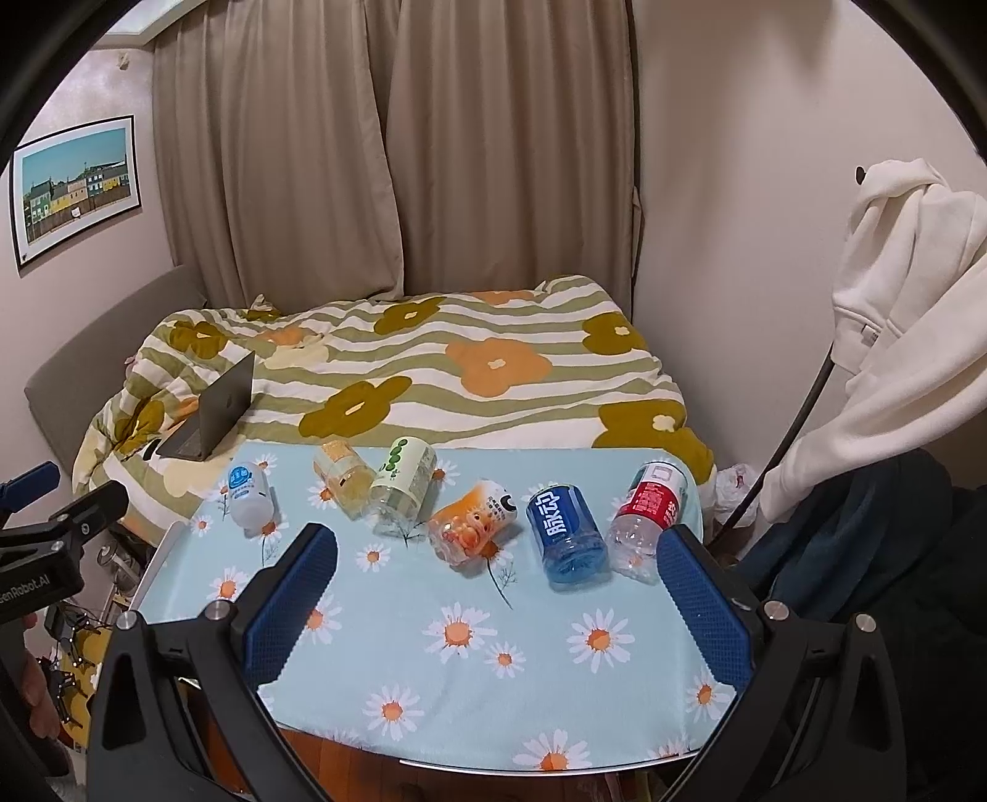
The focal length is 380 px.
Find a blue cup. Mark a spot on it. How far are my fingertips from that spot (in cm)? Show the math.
Where the fingertips would meet: pixel (497, 525), depth: about 12.9 cm
Blue cup: pixel (564, 534), depth: about 34.2 cm
Forward = object depth - fingertip depth = 34.2 - 12.9 = 21.3 cm
Right of the fingertips: about 6.5 cm
Down from the fingertips: about 7.0 cm
Straight-line distance = sqrt(forward^2 + right^2 + down^2) = sqrt(21.3^2 + 6.5^2 + 7.0^2) = 23.3 cm
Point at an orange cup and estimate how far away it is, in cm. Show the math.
Location: (472, 522)
Edges: (456, 500), (487, 544)
Size in the image = sqrt((487 - 456)^2 + (544 - 500)^2) = 54 px
True size: about 5.5 cm
Depth = focal length * true size / size in the image = 380 * 5.5 / 54 = 38.7 cm
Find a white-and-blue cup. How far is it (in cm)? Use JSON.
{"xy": [250, 495], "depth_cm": 39.2}
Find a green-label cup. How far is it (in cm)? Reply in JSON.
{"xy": [399, 488], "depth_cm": 39.9}
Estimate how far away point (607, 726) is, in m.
0.24
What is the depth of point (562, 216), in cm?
144.3
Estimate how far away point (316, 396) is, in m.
1.00
